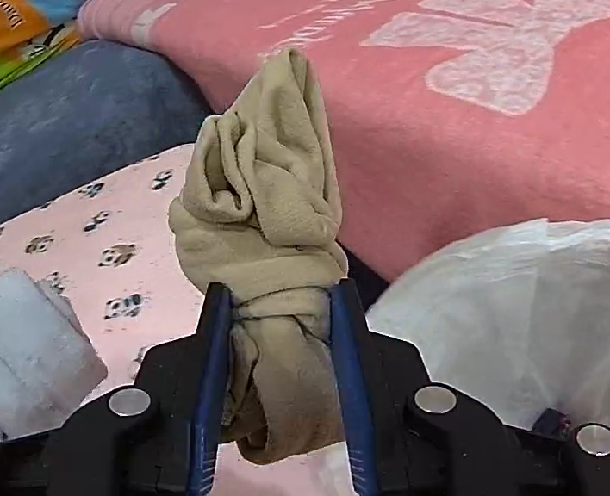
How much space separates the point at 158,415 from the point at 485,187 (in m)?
0.355

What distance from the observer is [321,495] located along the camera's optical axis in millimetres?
270

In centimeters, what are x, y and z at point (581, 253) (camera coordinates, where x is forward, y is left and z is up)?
(31.7, -18.1, -0.9)

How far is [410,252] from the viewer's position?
1.722 feet

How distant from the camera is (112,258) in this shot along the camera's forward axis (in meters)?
0.465

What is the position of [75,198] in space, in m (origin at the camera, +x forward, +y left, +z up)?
(0.558, 0.256, 0.050)

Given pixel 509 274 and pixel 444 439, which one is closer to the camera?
pixel 444 439

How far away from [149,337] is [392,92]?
286mm

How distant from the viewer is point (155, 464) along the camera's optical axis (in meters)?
0.074

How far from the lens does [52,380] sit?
13.4 centimetres

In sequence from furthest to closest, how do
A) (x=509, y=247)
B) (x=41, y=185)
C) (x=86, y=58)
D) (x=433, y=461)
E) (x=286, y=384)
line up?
(x=86, y=58)
(x=41, y=185)
(x=509, y=247)
(x=286, y=384)
(x=433, y=461)

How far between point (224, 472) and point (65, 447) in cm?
24.8

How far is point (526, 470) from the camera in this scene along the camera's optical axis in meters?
0.074

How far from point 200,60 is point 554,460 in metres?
0.703

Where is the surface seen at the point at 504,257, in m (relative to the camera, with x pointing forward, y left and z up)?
(0.334, -0.130, -0.009)

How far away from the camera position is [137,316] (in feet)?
1.331

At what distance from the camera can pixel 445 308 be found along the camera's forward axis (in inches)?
13.96

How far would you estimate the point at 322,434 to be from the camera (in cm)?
12.0

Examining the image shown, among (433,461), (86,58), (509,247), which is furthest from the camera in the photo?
(86,58)

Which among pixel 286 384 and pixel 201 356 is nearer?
pixel 201 356

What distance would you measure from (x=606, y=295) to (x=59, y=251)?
477 mm

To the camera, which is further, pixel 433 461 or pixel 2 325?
pixel 2 325

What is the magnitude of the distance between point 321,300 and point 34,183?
74.3 cm
